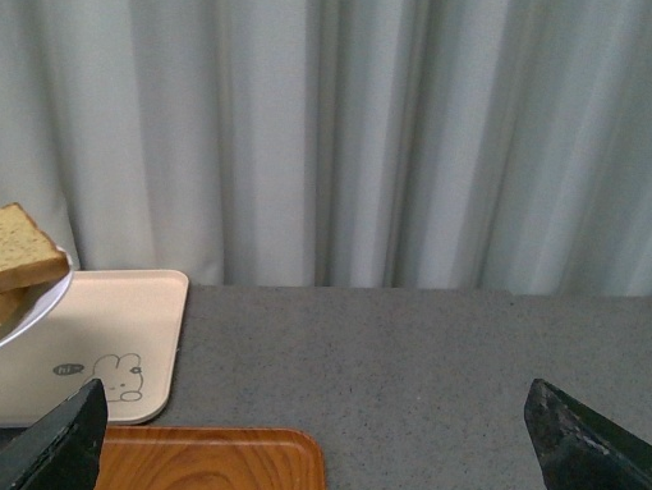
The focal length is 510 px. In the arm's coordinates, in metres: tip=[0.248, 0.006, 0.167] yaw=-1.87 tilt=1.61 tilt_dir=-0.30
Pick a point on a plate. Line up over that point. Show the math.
Plate: pixel (42, 297)
Spot straight below the gripper: below the picture
Gap right in the picture ≈ -0.179 m
Gap up in the picture ≈ 0.256 m
Picture right, in the arm's axes = (cos(yaw), sin(yaw)) = (cos(-1.87), sin(-1.87)) = (-0.295, -0.956)
Picture up, in the arm's axes = (-sin(yaw), cos(yaw)) = (0.956, -0.295)
Move = gap right · picture right + gap up · picture up = -0.179 · (-0.295, -0.956) + 0.256 · (0.956, -0.295) = (0.298, 0.096) m
New position = tip + move = (0.248, 0.006) + (0.298, 0.096) = (0.546, 0.102) m
Distance to move = √(0.298² + 0.096²) = 0.313 m
Lined up before the move (within 0.02 m)? 0.313 ≥ 0.02, so no
